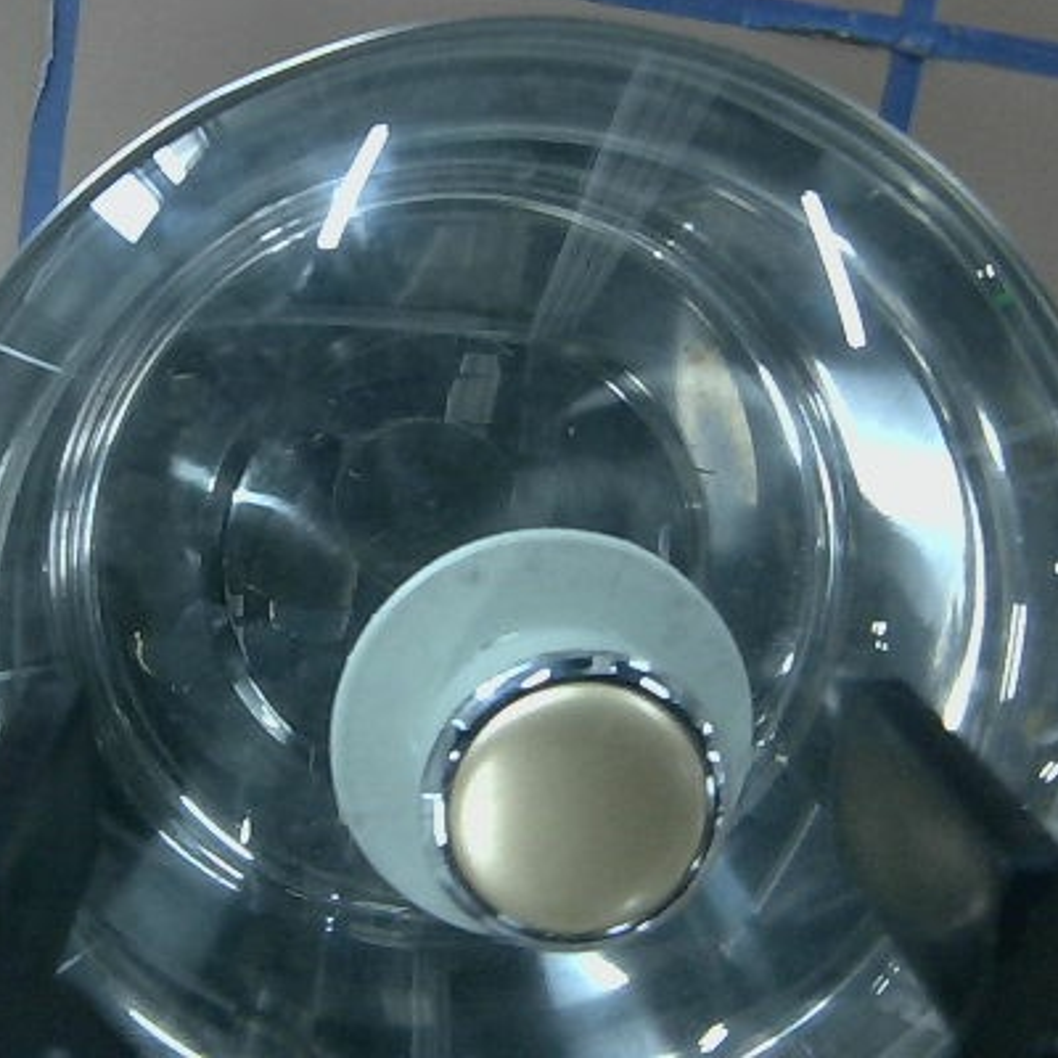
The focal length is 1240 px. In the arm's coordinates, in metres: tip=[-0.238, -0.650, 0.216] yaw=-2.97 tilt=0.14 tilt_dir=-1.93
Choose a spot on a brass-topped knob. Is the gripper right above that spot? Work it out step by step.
Brass-topped knob: pixel (575, 781)
Spot straight below the gripper: (441, 667)
Gap right in the image ~ 0.018 m
Gap up in the image ~ -0.013 m
Image right, in the arm's axes = (cos(yaw), sin(yaw)) = (cos(-2.97), sin(-2.97)) = (-0.985, -0.171)
Image up, in the arm's axes = (-sin(yaw), cos(yaw)) = (0.171, -0.985)
Move = gap right * image right + gap up * image up = 0.018 * (-0.985, -0.171) + (-0.013) * (0.171, -0.985) = (-0.020, 0.010) m
New position = tip + move = (-0.238, -0.650) + (-0.020, 0.010) = (-0.258, -0.640) m
Distance to move = sqrt((-0.020)**2 + 0.010**2) = 0.022 m
Lined up (within 0.02 m)? 0.022 >= 0.02, so no
